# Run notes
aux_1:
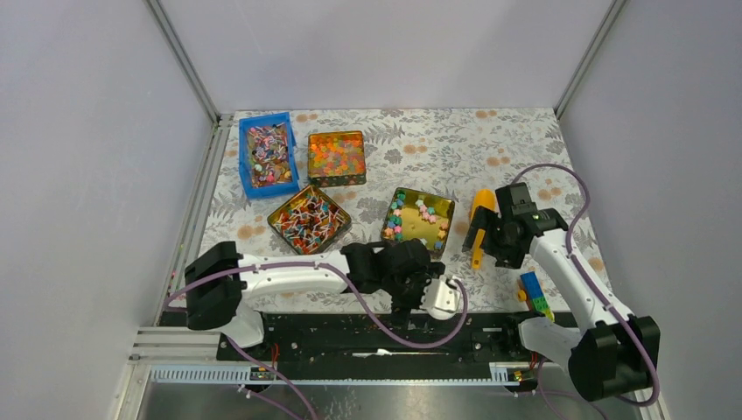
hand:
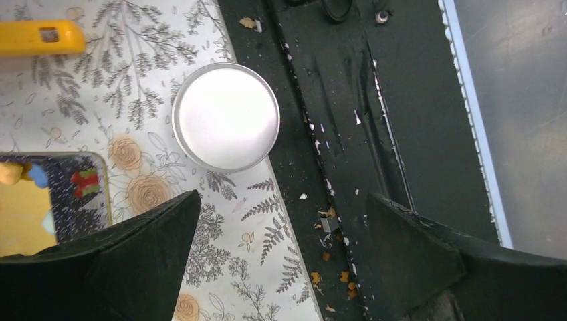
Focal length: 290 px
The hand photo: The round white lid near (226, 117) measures 87 millimetres across.
